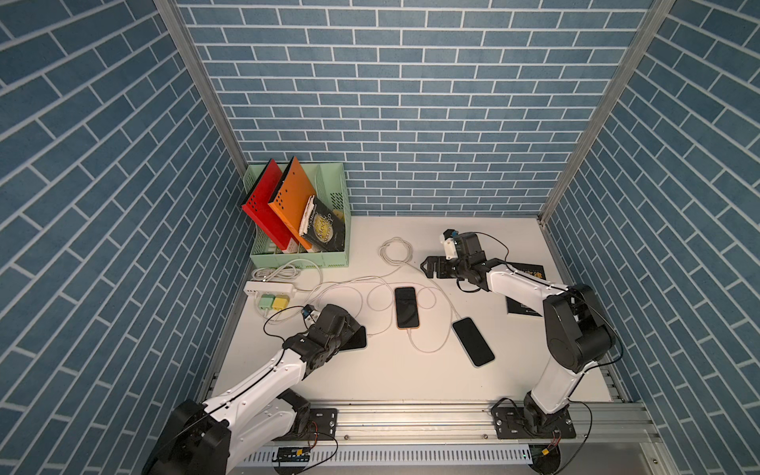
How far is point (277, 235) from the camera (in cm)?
93.7
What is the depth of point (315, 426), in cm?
74.3
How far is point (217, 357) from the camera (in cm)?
91.3
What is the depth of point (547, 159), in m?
1.06
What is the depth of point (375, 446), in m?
0.73
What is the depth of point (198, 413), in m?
0.43
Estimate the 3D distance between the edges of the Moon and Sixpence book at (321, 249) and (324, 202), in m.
0.17
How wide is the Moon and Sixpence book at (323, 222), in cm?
18.9
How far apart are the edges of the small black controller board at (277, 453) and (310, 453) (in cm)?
8.6
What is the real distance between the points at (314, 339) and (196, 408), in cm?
25.0
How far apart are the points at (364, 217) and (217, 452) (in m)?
0.96
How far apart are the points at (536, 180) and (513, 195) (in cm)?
10.0
